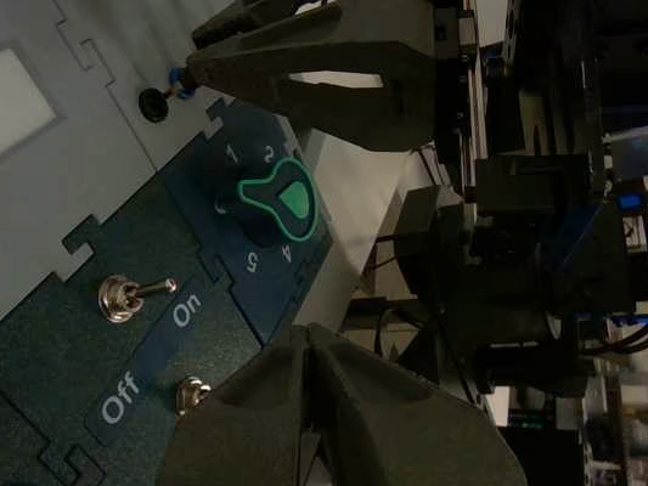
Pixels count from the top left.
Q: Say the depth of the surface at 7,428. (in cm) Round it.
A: 14 centimetres.
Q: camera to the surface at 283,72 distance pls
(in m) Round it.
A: 0.17 metres.
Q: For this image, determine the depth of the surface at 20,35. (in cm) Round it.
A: 16 centimetres.
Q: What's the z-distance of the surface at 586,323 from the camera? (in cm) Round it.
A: 45 centimetres.
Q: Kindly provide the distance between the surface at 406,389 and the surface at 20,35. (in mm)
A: 159 millimetres.
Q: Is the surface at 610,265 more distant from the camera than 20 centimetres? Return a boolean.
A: True
